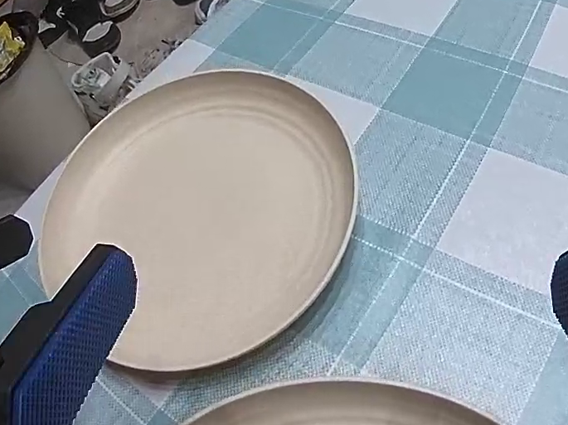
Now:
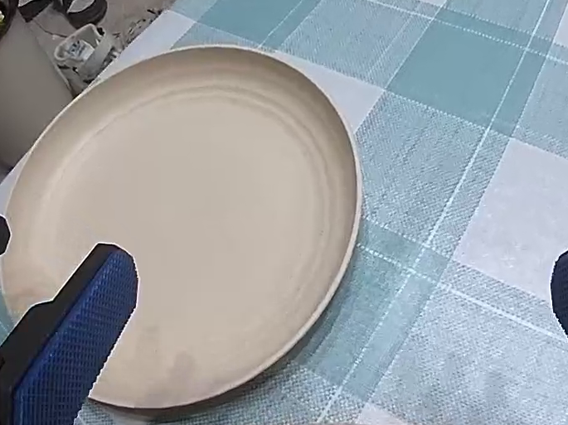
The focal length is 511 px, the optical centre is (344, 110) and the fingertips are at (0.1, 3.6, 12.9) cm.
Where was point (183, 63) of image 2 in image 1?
[204, 85]
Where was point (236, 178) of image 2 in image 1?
[251, 182]
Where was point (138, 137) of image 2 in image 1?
[165, 148]
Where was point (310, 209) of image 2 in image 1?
[312, 206]
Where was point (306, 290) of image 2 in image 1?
[309, 274]
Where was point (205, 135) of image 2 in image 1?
[223, 146]
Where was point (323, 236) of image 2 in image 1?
[324, 229]
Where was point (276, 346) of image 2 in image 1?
[280, 320]
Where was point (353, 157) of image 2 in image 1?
[351, 164]
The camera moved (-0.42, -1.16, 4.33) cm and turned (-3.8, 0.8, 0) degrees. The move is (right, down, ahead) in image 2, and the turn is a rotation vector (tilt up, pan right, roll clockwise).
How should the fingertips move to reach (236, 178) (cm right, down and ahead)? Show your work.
In image 1: (251, 182)
Lens distortion: small
Corrected for the turn = (251, 182) rotated by (3.8, -0.8, 0) degrees = (244, 148)
Parallax in y = 148 − 178 = -30 px
Pixels from centre = 148 − 110 = 38 px
Depth = (focal length × move down − pixels from centre × move ahead) ÷ parallax = (511 × (-1.16) − 38 × 4.33) ÷ (-30) = (-592.76 − 164.54) ÷ (-30) = -757.3 ÷ (-30) = 25.2 cm
Right of the camera = (x − centre x) × depth ÷ focal length = (236 − 344) × 25.2 ÷ 511 = -5.3 cm
Down from the camera = (y − centre y) × depth ÷ focal length = (178 − 110) × 25.2 ÷ 511 = 3.4 cm
Offset = (right, down, depth) − fingertips = (-5.3, 3.4, 25.2) − (0.1, 3.6, 12.9) = (-5.4, -0.2, 12.3) cm
Between the fingers? no
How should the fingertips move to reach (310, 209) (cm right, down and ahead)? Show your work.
In image 1: (312, 206)
Lens distortion: small
Corrected for the turn = (312, 206) rotated by (3.8, -0.8, 0) degrees = (305, 171)
Parallax in y = 171 − 209 = -38 px
Pixels from centre = 171 − 110 = 61 px
Depth = (focal length × move down − pixels from centre × move ahead) ÷ parallax = (511 × (-1.16) − 61 × 4.33) ÷ (-38) = (-592.76 − 264.13) ÷ (-38) = -856.89 ÷ (-38) = 22.5 cm
Right of the camera = (x − centre x) × depth ÷ focal length = (310 − 344) × 22.5 ÷ 511 = -1.5 cm
Down from the camera = (y − centre y) × depth ÷ focal length = (209 − 110) × 22.5 ÷ 511 = 4.4 cm
Offset = (right, down, depth) − fingertips = (-1.5, 4.4, 22.5) − (0.1, 3.6, 12.9) = (-1.6, 0.8, 9.6) cm
Between the fingers? no
